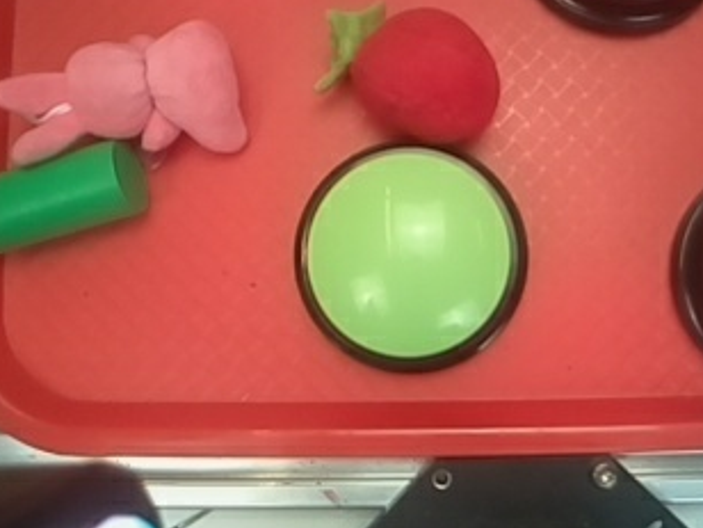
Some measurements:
what's the real distance point (475, 300) to the green button near (409, 252)

3cm.

Work out how far the green button near (409, 252) is from the camera's viewpoint.

26cm.

Estimate the distance from the camera to point (277, 504).

30cm.

